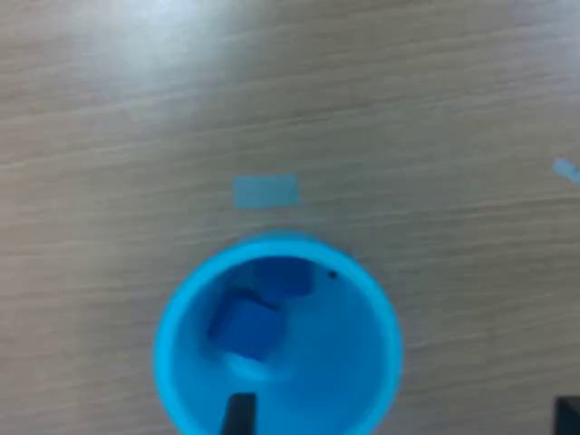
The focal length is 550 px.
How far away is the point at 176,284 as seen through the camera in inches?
11.58

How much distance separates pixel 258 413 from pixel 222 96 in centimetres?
15.7

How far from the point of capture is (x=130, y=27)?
0.893 ft

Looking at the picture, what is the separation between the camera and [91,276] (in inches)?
11.51

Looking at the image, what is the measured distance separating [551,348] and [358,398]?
0.13 metres

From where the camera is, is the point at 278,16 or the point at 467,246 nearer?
the point at 278,16

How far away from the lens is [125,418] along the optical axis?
306 millimetres

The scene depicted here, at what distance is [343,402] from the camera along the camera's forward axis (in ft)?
0.82

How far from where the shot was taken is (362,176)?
11.31 inches

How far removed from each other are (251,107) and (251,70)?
1.8 centimetres

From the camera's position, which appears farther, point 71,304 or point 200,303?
point 71,304

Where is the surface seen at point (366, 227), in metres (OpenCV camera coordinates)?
(0.041, 0.004, 0.292)

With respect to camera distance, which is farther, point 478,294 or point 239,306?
point 478,294

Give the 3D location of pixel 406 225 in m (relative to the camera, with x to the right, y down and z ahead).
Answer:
(0.062, 0.003, 0.292)

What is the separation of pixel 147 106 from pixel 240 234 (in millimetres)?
80

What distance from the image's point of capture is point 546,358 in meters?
0.31

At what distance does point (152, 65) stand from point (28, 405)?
194mm

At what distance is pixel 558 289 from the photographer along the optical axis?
300mm

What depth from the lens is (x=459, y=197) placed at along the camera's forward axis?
11.43 inches

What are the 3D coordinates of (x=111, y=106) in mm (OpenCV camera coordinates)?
(-89, -56, 278)

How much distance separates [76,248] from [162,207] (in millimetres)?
50
